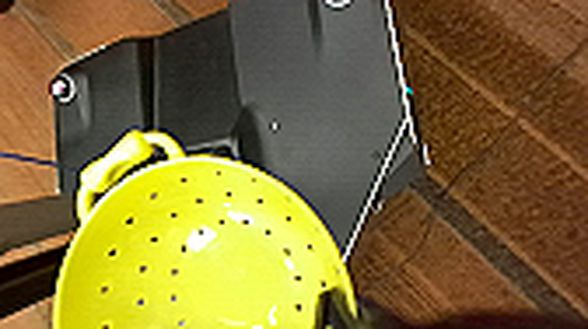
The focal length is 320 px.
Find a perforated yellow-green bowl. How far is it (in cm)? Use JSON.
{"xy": [229, 267], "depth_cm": 16.1}
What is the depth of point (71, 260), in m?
0.136
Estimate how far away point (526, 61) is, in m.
0.602
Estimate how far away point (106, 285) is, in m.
0.144
